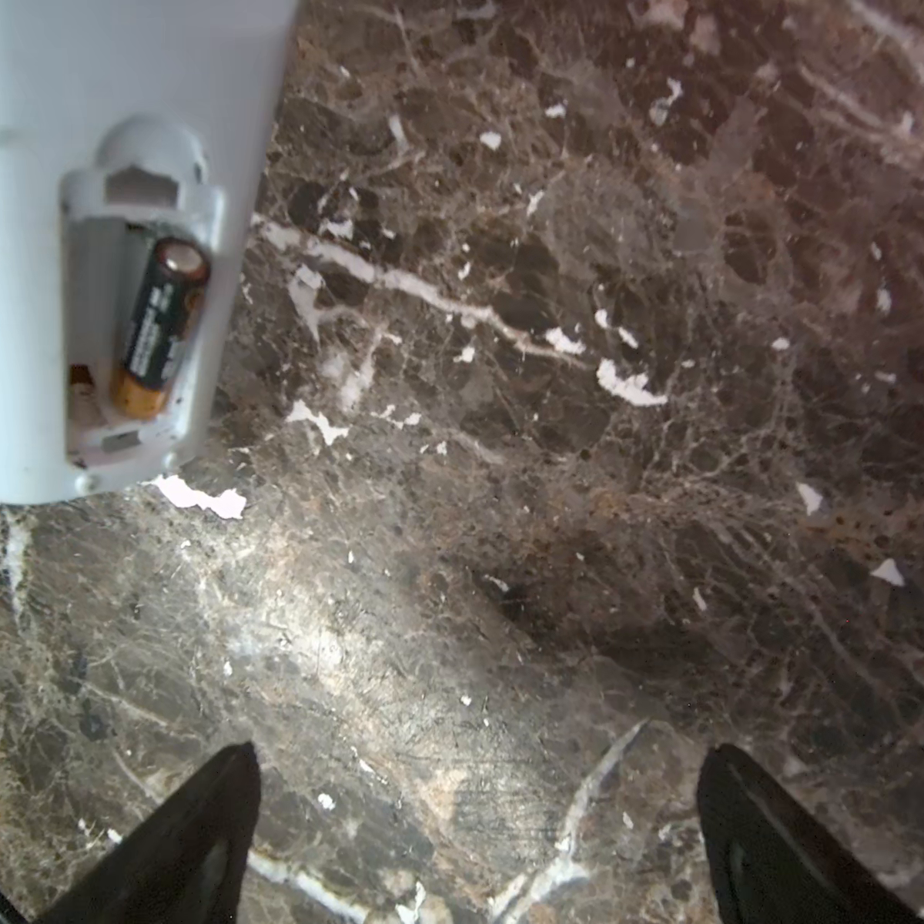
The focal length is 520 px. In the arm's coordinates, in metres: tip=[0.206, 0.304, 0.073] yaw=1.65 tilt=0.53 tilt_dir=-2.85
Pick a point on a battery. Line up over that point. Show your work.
Battery: at (175, 277)
Spot straight below the gripper: (494, 672)
Offset right in the picture ≈ -0.054 m
Offset up in the picture ≈ 0.087 m
Picture right, in the arm's axes = (cos(yaw), sin(yaw)) = (cos(1.65), sin(1.65)) = (-0.079, 0.997)
Picture up, in the arm's axes = (-sin(yaw), cos(yaw)) = (-0.997, -0.079)
Move = offset right × picture right + offset up × picture up = -0.054 × (-0.079, 0.997) + 0.087 × (-0.997, -0.079) = (-0.082, -0.061) m
Goal = tip + move = (0.206, 0.304) + (-0.082, -0.061) = (0.124, 0.243) m
Length of the move = √((-0.082)² + (-0.061)²) = 0.102 m
Lined up to begin with (within 0.02 m)? 0.102 ≥ 0.02, so no
